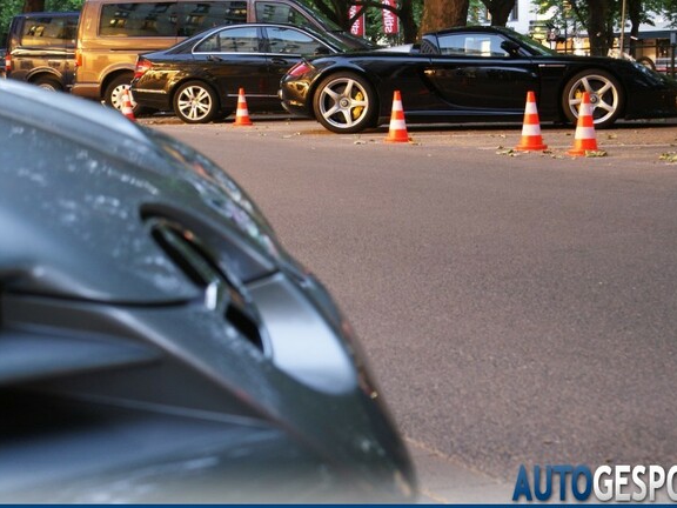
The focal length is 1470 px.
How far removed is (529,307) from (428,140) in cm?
1141

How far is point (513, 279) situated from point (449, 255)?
0.83 metres

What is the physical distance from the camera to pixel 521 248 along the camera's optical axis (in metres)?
7.95

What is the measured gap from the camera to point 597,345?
543 cm

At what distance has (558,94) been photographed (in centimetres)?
1846

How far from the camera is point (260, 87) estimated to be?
22.4 m

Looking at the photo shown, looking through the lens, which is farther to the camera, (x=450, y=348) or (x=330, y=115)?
(x=330, y=115)

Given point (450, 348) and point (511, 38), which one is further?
point (511, 38)

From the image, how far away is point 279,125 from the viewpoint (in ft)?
71.9

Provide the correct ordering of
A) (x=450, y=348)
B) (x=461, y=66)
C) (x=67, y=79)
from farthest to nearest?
(x=67, y=79), (x=461, y=66), (x=450, y=348)

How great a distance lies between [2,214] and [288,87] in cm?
1763

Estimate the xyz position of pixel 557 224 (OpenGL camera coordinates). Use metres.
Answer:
(1.35, 0.18, -9.06)

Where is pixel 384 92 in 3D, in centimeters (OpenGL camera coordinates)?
(59, 205, -1864)

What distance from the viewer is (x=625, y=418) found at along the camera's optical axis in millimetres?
4375

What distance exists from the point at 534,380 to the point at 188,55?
18.1 meters

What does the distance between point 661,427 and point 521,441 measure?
18.2 inches

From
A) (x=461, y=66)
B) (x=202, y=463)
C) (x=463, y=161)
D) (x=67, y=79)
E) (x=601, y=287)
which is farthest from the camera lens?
(x=67, y=79)

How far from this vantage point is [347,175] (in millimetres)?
12579

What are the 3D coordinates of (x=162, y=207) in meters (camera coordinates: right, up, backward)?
(-0.21, 0.06, -1.75)

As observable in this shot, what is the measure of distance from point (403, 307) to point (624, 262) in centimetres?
172

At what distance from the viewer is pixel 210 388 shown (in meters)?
1.54

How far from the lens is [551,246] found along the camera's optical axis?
26.4 feet

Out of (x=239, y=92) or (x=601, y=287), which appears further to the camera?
(x=239, y=92)
